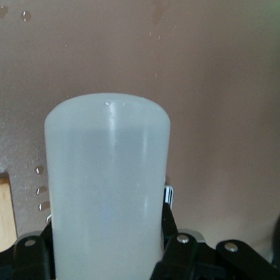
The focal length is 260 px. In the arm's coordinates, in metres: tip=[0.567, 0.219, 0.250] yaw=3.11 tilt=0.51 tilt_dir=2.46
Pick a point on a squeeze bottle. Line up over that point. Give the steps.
Squeeze bottle: pixel (107, 185)
Going straight down, the gripper lands at: (49, 94)
Error right in the picture ≈ -0.013 m (as if seen from straight overhead; perspective puts the point's pixel right of the landing spot)
Error up in the picture ≈ 0.046 m (as if seen from straight overhead; perspective puts the point's pixel below the landing spot)
Picture right, in the arm's axes = (cos(yaw), sin(yaw)) = (cos(3.11), sin(3.11)) = (-1.000, 0.032)
Picture up, in the arm's axes = (-sin(yaw), cos(yaw)) = (-0.032, -1.000)
Move = error right × picture right + error up × picture up = -0.013 × (-1.000, 0.032) + 0.046 × (-0.032, -1.000) = (0.012, -0.046) m
Target = tip + move = (0.567, 0.219) + (0.012, -0.046) = (0.579, 0.173) m
Distance to move = √(0.012² + (-0.046)²) = 0.048 m
Lined up before moving (within 0.02 m)? 0.048 ≥ 0.02, so no
